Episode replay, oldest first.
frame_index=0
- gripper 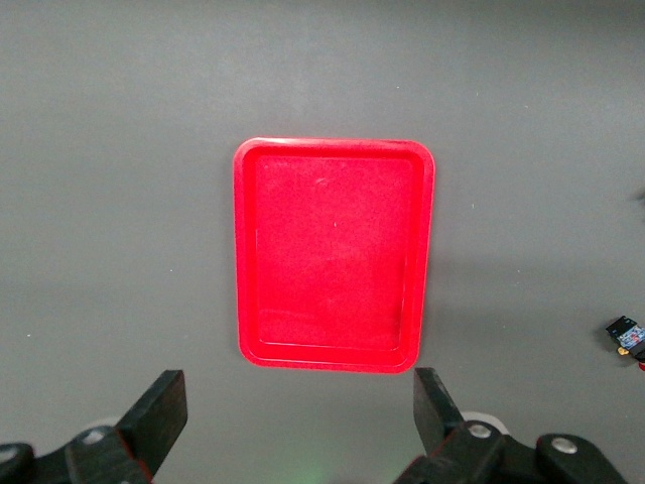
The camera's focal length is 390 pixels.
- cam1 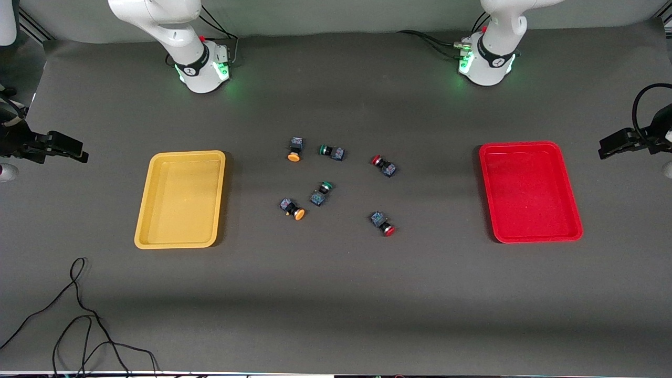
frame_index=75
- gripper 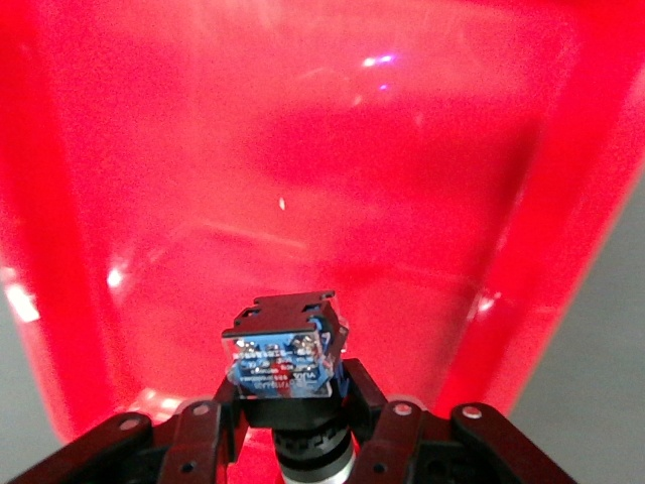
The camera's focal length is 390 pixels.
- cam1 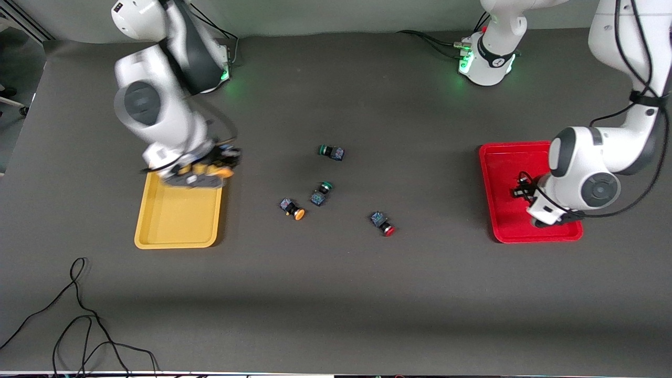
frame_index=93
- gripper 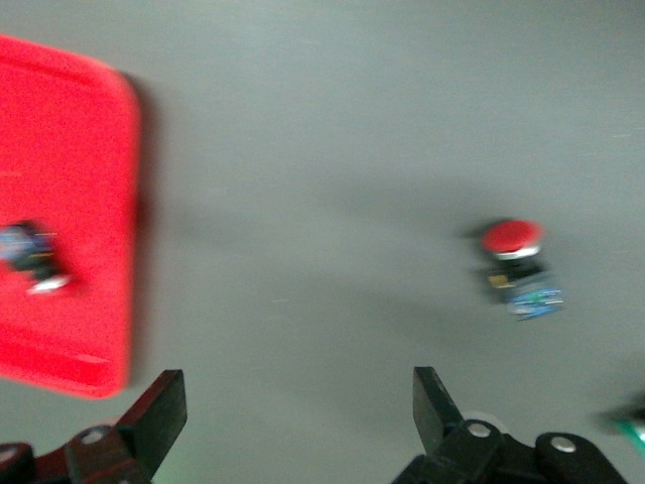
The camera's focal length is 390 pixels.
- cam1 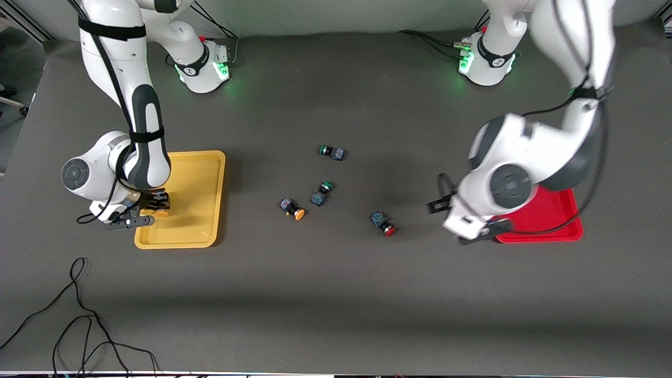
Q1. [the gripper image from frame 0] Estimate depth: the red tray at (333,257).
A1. About 56.5 cm.

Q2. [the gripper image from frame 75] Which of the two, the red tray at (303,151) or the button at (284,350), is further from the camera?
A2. The red tray.

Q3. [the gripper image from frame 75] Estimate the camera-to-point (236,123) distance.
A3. About 17.1 cm.

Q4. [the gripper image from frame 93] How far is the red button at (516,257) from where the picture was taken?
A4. About 30.1 cm.

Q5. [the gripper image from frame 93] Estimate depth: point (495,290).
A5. About 34.5 cm.

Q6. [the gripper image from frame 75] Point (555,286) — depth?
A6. About 15.7 cm.

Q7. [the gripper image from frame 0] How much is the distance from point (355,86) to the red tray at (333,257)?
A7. About 23.4 cm.

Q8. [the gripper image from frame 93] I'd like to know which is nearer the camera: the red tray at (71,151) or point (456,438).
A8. Point (456,438).

